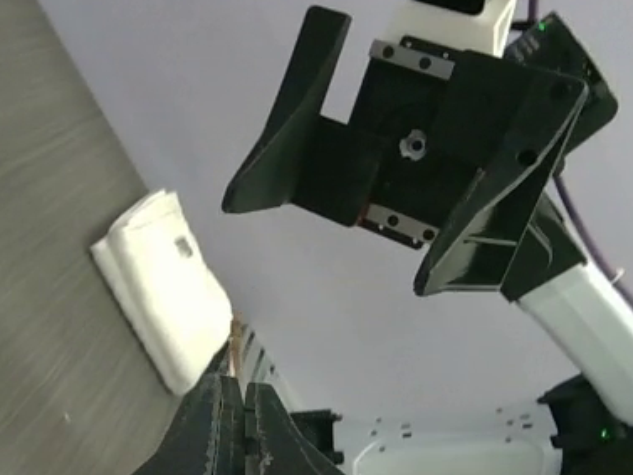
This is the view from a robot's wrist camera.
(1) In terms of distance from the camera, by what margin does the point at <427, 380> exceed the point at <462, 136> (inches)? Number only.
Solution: 24
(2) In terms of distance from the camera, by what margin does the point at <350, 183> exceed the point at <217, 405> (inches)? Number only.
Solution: 9
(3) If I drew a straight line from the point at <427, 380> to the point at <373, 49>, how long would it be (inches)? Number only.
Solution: 26
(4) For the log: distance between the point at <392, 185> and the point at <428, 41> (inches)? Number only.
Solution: 3
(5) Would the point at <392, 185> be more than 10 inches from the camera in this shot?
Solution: yes
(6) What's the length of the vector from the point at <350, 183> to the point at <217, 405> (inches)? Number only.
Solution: 10
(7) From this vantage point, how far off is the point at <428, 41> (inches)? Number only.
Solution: 14
